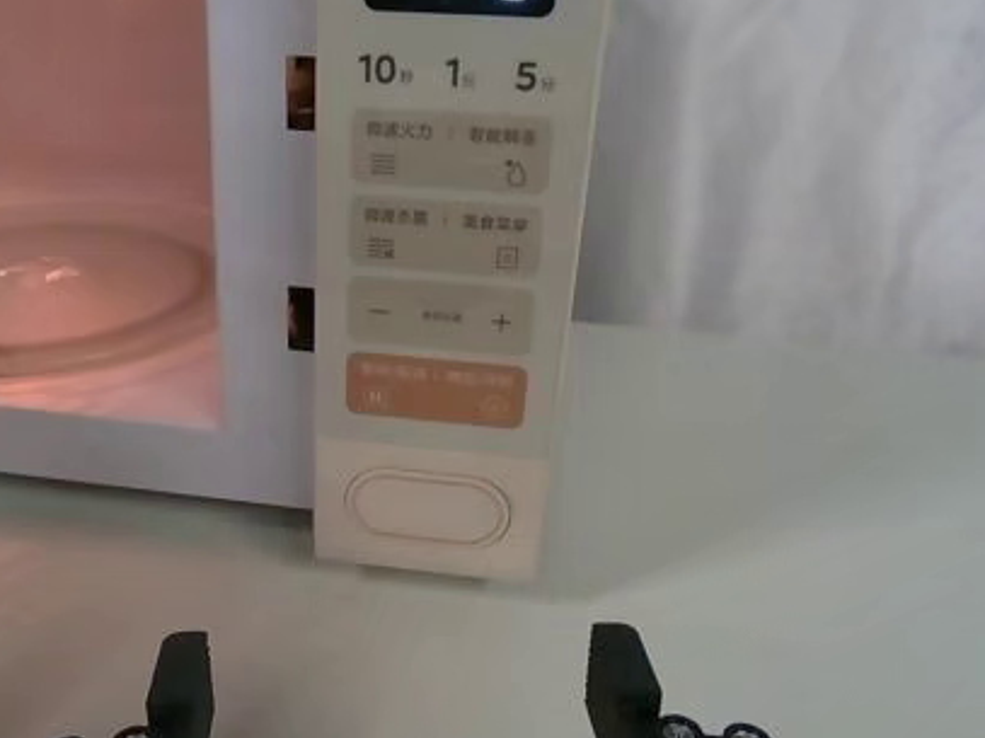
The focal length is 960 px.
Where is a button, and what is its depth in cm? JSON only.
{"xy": [415, 514], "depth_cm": 33.3}
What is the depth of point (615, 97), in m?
0.610
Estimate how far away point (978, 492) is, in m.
0.422
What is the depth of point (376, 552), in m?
0.343
